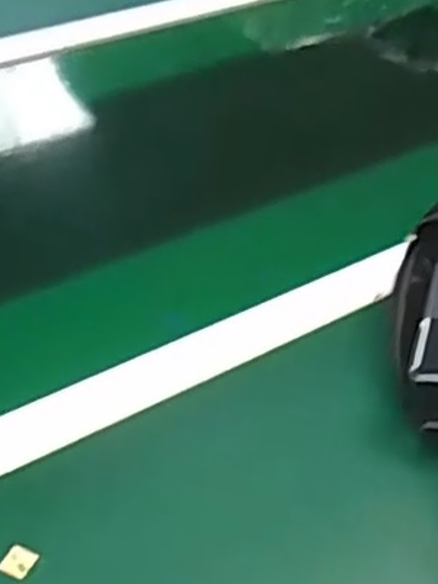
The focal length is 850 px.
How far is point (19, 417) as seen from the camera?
1.689ft

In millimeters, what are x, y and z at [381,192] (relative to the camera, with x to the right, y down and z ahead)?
(132, -76, 705)

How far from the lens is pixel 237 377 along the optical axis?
55.7cm

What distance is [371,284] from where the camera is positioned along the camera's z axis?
2.091 ft

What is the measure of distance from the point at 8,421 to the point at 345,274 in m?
0.274

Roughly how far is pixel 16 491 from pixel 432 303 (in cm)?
29.2

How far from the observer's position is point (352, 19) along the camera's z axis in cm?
121.2

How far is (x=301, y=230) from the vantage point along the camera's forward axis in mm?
688

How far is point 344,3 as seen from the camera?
117.4 centimetres

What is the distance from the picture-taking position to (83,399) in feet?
1.741

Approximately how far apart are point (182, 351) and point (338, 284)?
139 mm

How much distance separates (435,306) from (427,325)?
21mm

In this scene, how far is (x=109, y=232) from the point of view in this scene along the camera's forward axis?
1305 millimetres

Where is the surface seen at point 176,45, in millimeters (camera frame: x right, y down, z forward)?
(-51, -299, 1139)

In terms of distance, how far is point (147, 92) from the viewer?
126.4 cm

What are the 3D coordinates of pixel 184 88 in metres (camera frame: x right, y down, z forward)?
(-0.048, -0.280, 1.281)
